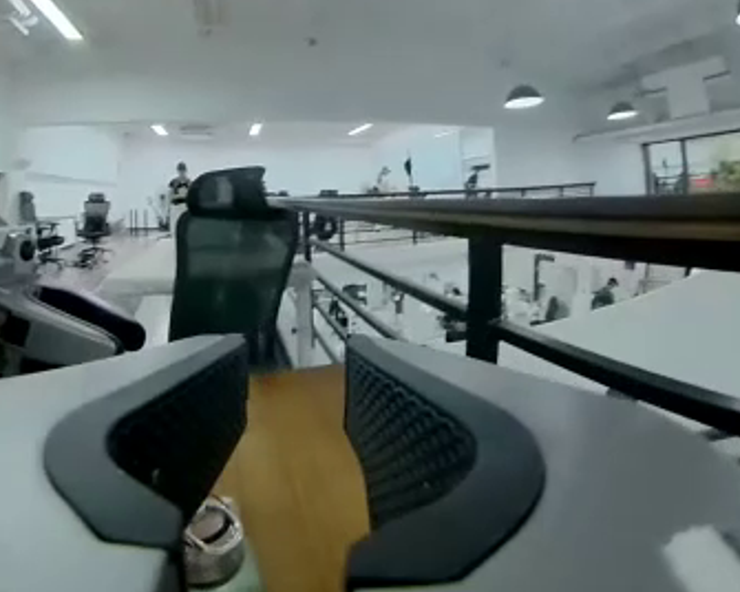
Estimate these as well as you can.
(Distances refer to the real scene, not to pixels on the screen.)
(1) What is the direct line distance between the point at <191, 332> and the point at <343, 93>? Tell me briefly.
Solution: That's roughly 4.04 m.
(2) depth from camera for the point at <248, 244>
Tell me briefly.
Solution: Around 1.01 m.
(3) Quick one: depth of the point at <20, 93>? Tell me briefly.
Solution: Maybe 2.33 m.
(4) Distance of the point at <350, 38> from the lens? Tell me briefly.
Solution: Estimated at 3.54 m.
(5) Looking from the camera, how much further away is the point at <343, 93> than the point at <191, 332>? Tell me briefly.
Solution: 2.86 m behind.
(6) Check if the point at <325, 396> is closer to camera than the point at <239, 47>. True or false?
Solution: true
(7) distance the point at <325, 396> and the point at <239, 47>
Tell me briefly.
Solution: Just about 4.42 m.
(8) What's the length of the vector from the point at <350, 38> to the point at <248, 244>? Tell me briefly.
Solution: About 4.09 m apart.
